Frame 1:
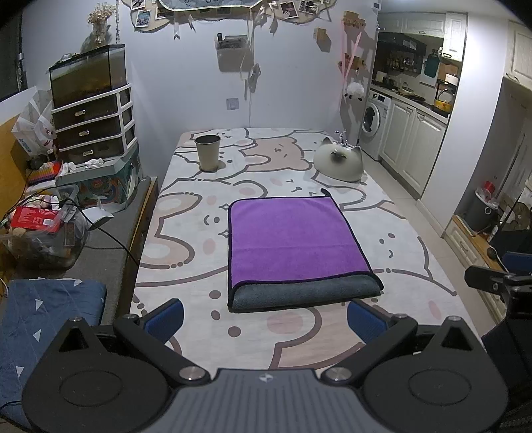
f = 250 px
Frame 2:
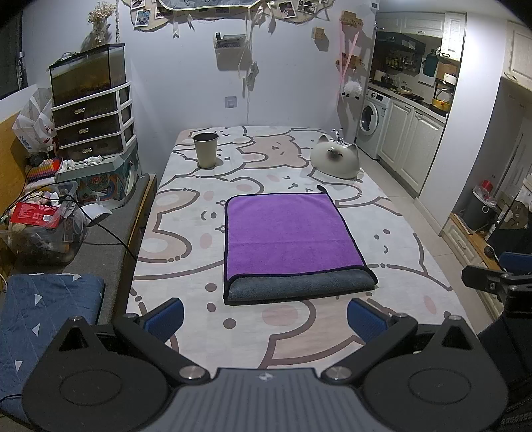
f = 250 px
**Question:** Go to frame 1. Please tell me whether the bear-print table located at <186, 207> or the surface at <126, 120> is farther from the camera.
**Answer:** It would be the surface at <126, 120>.

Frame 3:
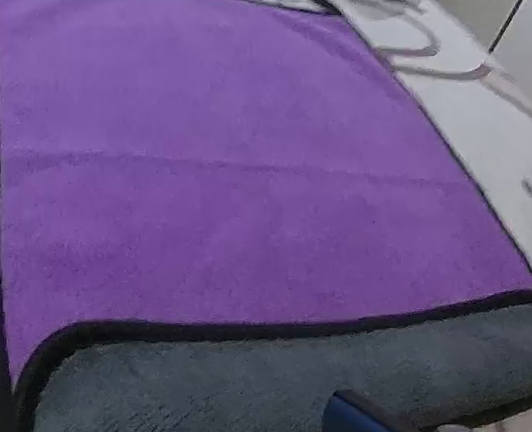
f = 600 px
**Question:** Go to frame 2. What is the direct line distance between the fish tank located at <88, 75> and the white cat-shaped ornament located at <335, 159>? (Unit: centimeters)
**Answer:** Around 101.0 centimeters.

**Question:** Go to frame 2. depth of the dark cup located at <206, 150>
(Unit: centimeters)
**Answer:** 73.7 centimeters from the camera.

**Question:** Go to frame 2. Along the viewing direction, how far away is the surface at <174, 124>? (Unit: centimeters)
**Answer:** I'd say 105.2 centimeters.

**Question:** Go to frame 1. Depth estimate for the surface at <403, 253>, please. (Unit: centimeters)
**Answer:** About 55.0 centimeters from the camera.

